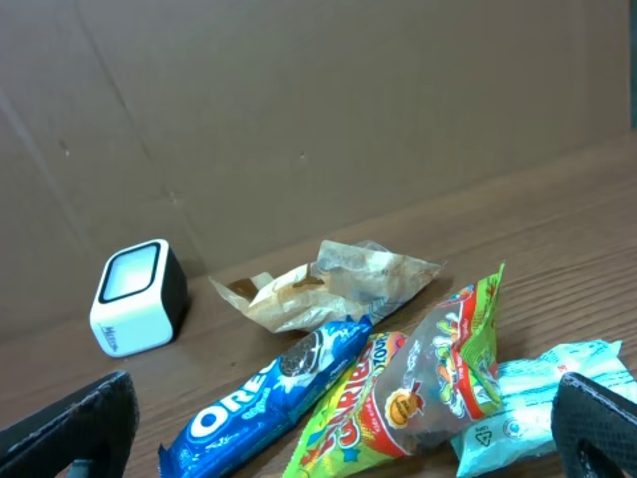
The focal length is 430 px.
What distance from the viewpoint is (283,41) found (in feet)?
1.777

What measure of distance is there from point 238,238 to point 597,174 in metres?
0.490

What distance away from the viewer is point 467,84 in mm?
574

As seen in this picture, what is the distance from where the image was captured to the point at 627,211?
16.77 inches

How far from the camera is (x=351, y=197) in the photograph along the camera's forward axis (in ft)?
2.080

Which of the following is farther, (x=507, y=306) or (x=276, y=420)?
(x=507, y=306)

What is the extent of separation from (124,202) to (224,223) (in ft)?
0.464

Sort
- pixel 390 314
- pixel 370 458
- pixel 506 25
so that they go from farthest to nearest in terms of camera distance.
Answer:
pixel 506 25 → pixel 390 314 → pixel 370 458

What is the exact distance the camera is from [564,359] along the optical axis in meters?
0.260

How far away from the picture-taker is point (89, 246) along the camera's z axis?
0.644 meters

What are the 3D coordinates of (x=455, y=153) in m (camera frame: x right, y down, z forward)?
(0.200, -0.124, 0.614)

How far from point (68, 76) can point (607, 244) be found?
640mm

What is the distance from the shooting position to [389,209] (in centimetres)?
64.1

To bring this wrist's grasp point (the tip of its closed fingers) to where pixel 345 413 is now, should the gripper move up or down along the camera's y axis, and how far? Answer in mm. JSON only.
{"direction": "down", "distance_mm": 87}

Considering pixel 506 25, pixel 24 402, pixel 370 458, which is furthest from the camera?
pixel 506 25

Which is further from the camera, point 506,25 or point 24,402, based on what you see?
point 506,25

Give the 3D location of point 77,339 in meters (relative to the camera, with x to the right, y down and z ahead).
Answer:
(-0.333, 0.139, 0.613)

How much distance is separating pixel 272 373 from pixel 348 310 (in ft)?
0.291

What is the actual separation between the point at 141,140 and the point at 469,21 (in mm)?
457

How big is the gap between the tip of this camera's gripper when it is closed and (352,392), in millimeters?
242

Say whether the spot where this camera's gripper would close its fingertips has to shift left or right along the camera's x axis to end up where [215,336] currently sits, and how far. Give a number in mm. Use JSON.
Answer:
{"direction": "left", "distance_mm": 120}

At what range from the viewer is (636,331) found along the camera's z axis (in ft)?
0.973

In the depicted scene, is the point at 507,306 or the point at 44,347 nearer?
the point at 507,306

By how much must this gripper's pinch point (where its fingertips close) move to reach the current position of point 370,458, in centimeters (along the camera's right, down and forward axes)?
(2.7, 10.0, 16.6)

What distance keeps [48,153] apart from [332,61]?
39.4 cm

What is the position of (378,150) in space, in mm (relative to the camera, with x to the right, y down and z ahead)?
(87, -125, 607)

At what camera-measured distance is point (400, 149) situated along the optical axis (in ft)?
1.994
